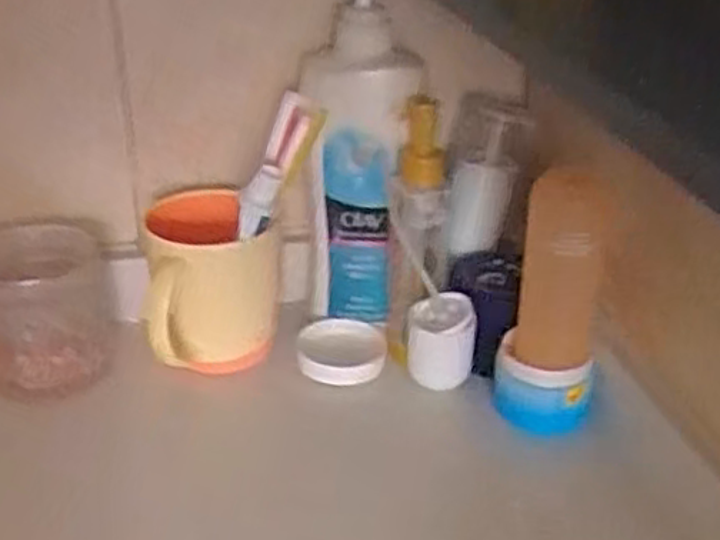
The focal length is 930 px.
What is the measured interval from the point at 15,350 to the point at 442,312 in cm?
26.4

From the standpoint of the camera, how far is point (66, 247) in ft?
1.997

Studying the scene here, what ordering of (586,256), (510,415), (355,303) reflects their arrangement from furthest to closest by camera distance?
(355,303) > (510,415) > (586,256)

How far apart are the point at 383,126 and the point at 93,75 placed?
195mm

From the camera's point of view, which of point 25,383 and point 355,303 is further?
point 355,303

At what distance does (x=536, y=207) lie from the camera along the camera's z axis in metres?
0.524

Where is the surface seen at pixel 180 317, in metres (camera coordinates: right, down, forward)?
(-0.114, 0.031, 0.595)

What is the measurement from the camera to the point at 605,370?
0.560 m

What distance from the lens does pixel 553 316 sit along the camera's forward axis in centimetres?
59.1

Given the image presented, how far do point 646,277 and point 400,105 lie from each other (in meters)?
0.181

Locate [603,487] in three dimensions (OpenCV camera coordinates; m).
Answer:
(0.138, 0.123, 0.518)

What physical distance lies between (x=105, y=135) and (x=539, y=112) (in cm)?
29.7

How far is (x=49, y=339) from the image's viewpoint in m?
0.577

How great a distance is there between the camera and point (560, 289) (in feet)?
1.839

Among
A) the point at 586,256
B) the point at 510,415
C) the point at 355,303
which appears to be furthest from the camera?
the point at 355,303

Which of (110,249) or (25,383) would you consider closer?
(25,383)

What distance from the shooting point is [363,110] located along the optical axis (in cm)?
58.9

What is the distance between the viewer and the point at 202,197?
0.636 metres

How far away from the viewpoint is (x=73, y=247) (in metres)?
0.610

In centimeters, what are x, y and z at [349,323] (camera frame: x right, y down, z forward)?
(-0.7, 3.7, 64.7)

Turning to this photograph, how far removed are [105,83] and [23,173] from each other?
80 mm

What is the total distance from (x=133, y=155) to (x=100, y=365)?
0.149 meters

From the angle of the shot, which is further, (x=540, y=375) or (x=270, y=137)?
(x=270, y=137)
